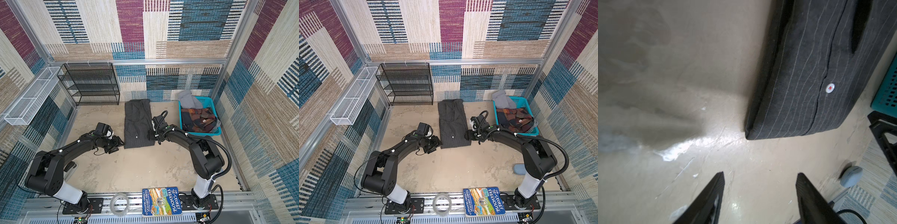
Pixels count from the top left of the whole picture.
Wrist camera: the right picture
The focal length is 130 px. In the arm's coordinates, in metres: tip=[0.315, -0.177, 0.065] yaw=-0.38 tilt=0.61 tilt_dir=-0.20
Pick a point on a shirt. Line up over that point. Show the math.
Shirt: at (811, 77)
Spot straight below the gripper: (731, 143)
Offset right in the image: about 0.074 m
Offset up in the image: about 0.063 m
Image right, in the arm's axes = (cos(yaw), sin(yaw)) = (cos(-0.38), sin(-0.38)) = (0.929, -0.371)
Image up, in the arm's axes = (-sin(yaw), cos(yaw)) = (0.371, 0.929)
Move = offset right * image right + offset up * image up = 0.074 * (0.929, -0.371) + 0.063 * (0.371, 0.929) = (0.092, 0.031) m
New position = tip + move = (0.315, -0.177) + (0.092, 0.031) = (0.407, -0.146) m
Length of the move = sqrt(0.092^2 + 0.031^2) = 0.097 m
Lined up to begin with (within 0.02 m)? 0.097 >= 0.02, so no
